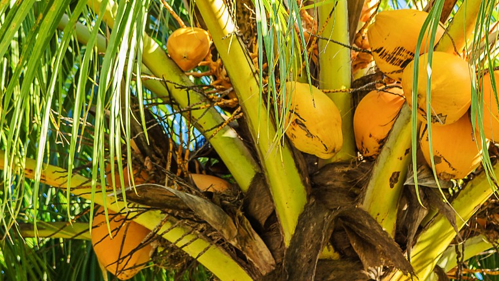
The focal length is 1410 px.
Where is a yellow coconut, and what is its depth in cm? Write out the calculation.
Position in the image: (313, 120)
Edges: (292, 81), (331, 156)
Apparent span = sqrt((331 - 292)^2 + (156 - 81)^2) = 85 px
Actual span ≈ 22.4 cm
Distance = focal length * actual span / apparent span = 1410 * 22.4 / 85 = 371.6 cm
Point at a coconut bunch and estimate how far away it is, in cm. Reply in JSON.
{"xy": [443, 97], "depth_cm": 357.3}
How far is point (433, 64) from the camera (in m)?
3.558
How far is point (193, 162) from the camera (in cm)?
425.1
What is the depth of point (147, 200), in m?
3.822
